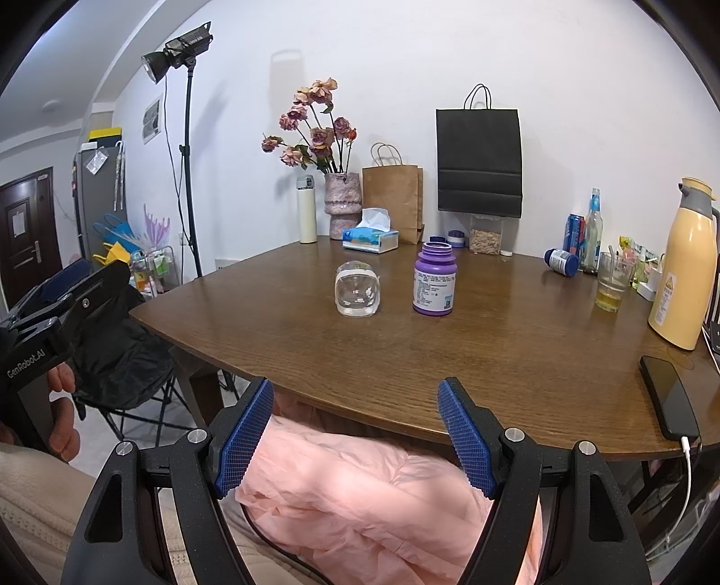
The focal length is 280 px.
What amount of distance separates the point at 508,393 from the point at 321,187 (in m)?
0.993

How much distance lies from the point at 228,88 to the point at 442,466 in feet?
5.539

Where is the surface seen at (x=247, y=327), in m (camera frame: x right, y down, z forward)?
(-0.155, 0.032, 0.372)

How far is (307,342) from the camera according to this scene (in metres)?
0.335

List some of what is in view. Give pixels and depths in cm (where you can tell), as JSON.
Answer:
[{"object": "table", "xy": [495, 360], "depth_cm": 28.4}, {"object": "cup", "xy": [358, 295], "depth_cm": 38.9}, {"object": "phone", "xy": [669, 396]}]

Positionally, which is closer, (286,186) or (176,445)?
(176,445)

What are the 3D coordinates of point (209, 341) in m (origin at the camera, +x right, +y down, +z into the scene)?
(-0.200, 0.049, 0.337)

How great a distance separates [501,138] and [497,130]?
0.026 metres

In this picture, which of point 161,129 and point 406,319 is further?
point 161,129

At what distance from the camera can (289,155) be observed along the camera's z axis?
0.798m

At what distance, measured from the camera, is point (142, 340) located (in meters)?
0.876

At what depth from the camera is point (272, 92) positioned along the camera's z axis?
36.79 inches

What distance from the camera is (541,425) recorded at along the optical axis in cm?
18.6

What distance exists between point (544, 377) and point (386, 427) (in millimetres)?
185

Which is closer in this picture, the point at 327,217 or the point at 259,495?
the point at 259,495

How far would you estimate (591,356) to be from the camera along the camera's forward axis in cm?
26.4

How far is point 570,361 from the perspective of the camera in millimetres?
264

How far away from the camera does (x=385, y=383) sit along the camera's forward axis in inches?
10.30
